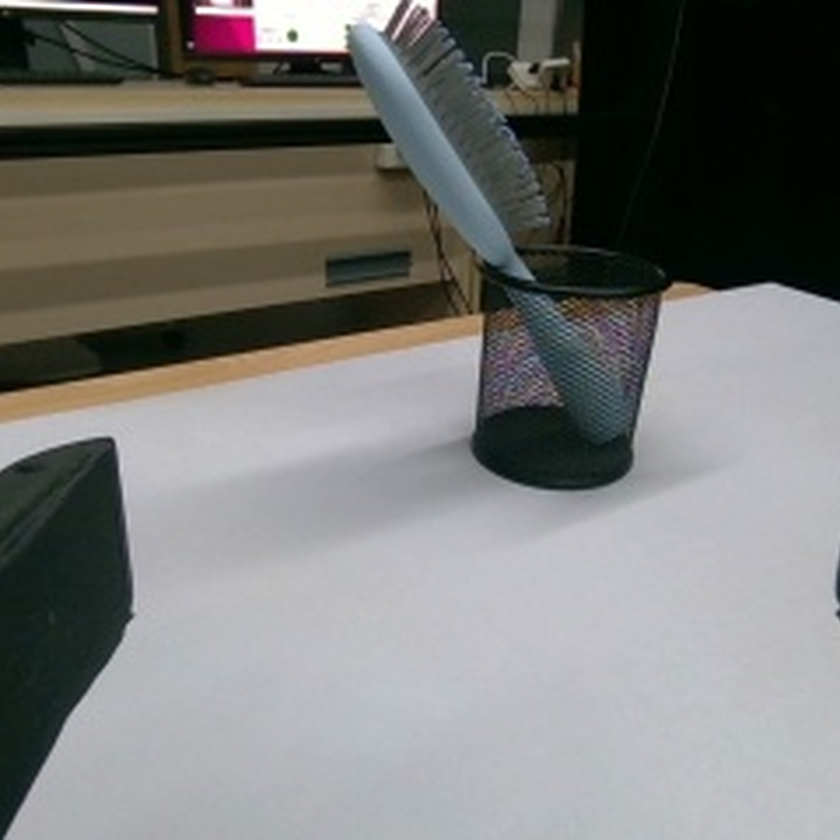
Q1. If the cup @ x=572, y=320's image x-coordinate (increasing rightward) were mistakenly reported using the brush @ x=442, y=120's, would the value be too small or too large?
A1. too small

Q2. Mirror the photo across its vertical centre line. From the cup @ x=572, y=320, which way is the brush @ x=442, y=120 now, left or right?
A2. right

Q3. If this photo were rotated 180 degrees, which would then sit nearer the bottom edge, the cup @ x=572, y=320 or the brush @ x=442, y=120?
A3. the brush

